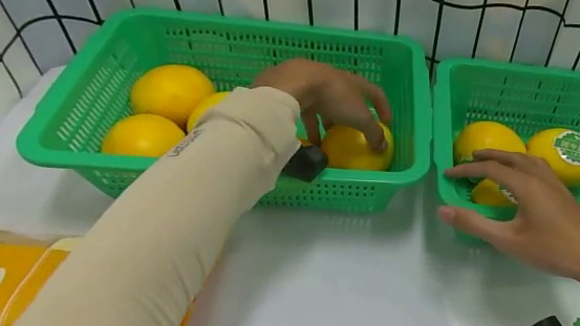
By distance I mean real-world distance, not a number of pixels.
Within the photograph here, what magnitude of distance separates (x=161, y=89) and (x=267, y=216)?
0.183 metres

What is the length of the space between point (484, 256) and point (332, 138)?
213 mm

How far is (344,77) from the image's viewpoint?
0.443 meters

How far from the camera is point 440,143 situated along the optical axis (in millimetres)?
488

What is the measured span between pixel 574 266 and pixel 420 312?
0.176m

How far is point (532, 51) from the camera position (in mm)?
594

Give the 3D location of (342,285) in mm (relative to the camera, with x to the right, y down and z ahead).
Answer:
(48, 131, 495)

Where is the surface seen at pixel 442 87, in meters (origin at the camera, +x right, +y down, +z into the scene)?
(0.163, -0.094, 0.546)

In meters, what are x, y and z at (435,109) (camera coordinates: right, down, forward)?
(0.148, -0.063, 0.523)

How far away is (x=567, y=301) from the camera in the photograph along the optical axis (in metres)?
0.452

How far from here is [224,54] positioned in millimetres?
671

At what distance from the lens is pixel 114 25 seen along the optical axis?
62.7cm

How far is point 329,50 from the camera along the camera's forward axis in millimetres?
646

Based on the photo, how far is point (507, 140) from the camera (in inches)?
21.34

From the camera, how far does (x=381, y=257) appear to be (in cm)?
51.7

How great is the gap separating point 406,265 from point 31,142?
1.118 feet

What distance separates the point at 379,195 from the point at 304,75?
0.566 ft
